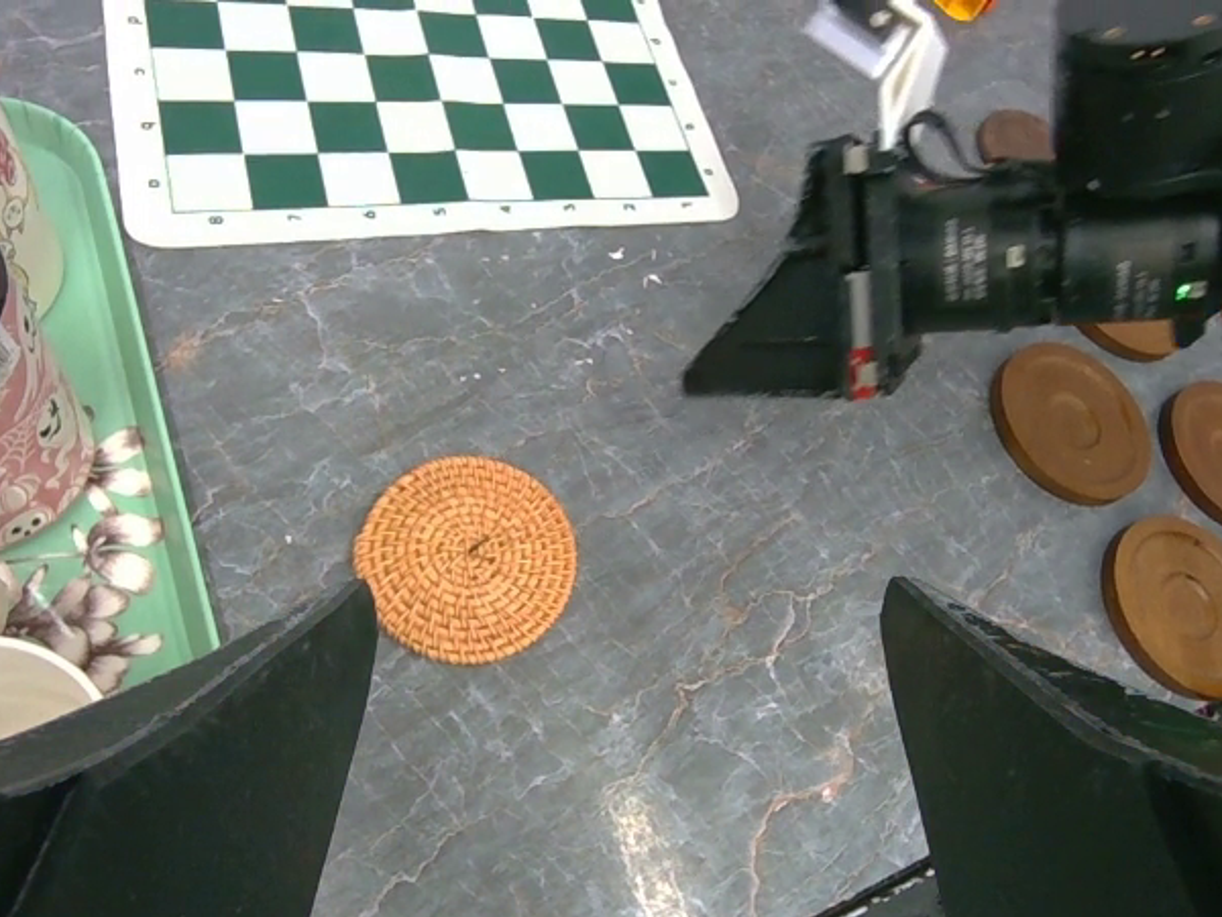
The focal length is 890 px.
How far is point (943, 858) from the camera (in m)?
0.12
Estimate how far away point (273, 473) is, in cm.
39.2
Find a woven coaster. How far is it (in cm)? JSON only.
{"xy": [465, 545], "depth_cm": 39.9}
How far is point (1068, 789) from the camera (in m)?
0.09
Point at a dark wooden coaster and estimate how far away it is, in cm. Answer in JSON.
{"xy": [1066, 412], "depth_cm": 54.4}
